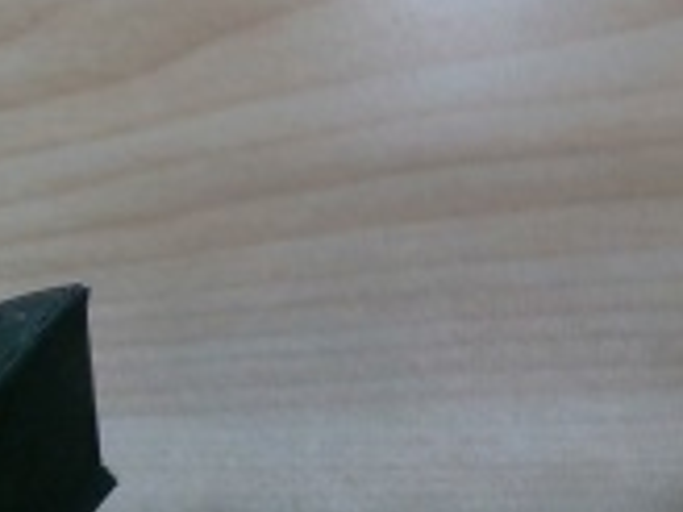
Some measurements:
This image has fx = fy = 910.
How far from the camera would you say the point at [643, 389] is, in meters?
0.121 m
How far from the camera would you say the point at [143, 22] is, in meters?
0.167 m
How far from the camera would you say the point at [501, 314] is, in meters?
0.129 m
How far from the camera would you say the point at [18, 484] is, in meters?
0.077 m
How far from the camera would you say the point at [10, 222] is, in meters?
0.144 m
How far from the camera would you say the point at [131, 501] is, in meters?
0.118 m
